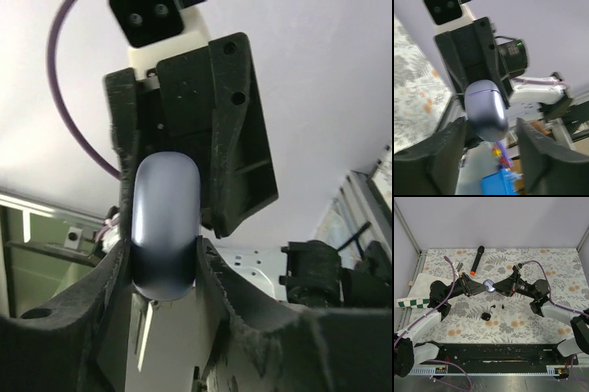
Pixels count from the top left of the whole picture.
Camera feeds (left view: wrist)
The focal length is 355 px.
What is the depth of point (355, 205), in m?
0.66
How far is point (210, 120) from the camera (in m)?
0.22
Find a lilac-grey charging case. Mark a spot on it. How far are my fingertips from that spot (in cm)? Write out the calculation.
Where the fingertips would meet: at (163, 243), depth ≈ 14.9 cm
Lilac-grey charging case: at (166, 196), depth ≈ 13.8 cm
Forward = object depth − fingertip depth = 13.8 − 14.9 = -1.1 cm
Right of the fingertips ≈ 0.1 cm
Down from the fingertips ≈ -2.0 cm
Total distance = √(forward² + right² + down²) = √((-1.1)² + 0.1² + (-2.0)²) = 2.3 cm
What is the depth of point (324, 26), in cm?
59.7
